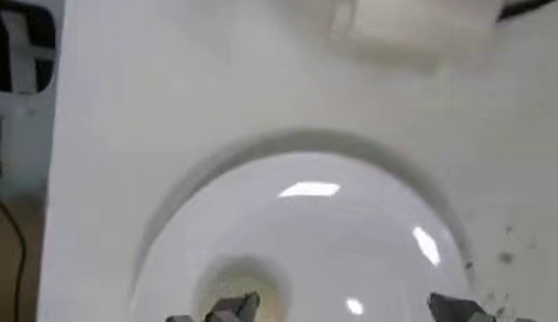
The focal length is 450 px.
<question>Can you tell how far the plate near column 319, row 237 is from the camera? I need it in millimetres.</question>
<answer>423mm</answer>
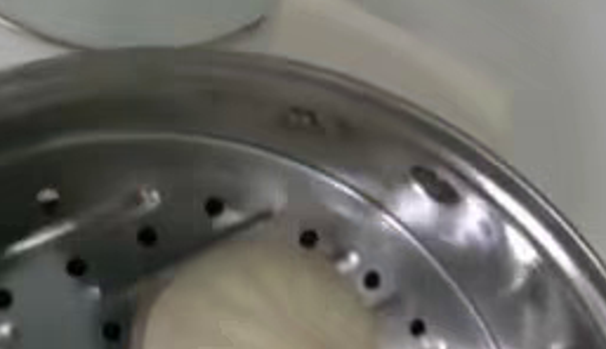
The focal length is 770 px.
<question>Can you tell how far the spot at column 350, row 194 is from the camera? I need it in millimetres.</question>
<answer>251mm</answer>
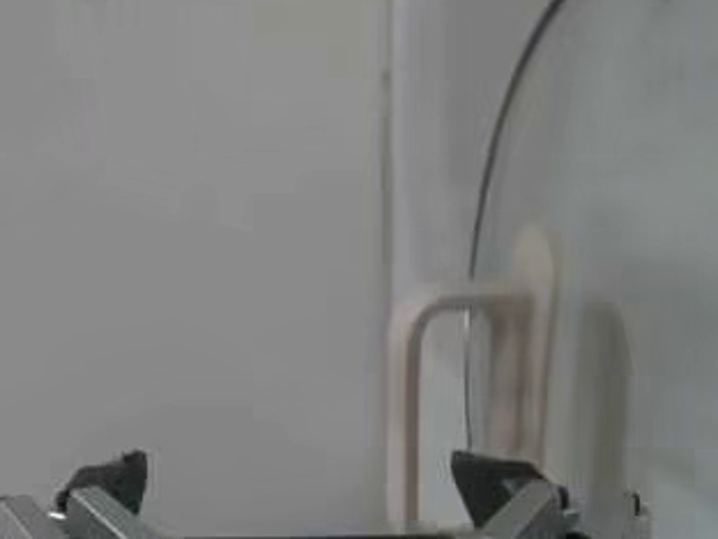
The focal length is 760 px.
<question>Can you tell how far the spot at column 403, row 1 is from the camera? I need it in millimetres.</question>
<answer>564mm</answer>
